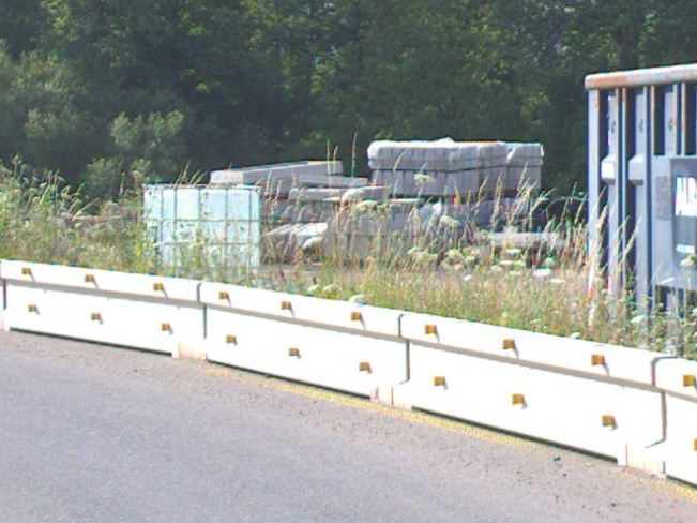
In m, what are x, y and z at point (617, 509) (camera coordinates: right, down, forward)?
(1.08, 0.99, 14.77)

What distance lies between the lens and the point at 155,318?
25286 millimetres

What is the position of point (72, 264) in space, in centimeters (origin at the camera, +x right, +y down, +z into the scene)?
(-201, 2, 2675)

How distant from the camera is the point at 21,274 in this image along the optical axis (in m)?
27.8

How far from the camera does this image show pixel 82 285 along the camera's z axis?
87.3 ft

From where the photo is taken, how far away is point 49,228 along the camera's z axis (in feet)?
95.6

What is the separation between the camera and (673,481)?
1593cm

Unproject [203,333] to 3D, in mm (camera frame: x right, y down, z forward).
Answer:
(-955, 471, 24258)

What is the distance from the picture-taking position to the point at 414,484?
52.0ft

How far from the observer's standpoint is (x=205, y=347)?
24192mm

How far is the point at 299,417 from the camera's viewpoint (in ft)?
63.7

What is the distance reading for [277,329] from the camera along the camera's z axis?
22934 millimetres
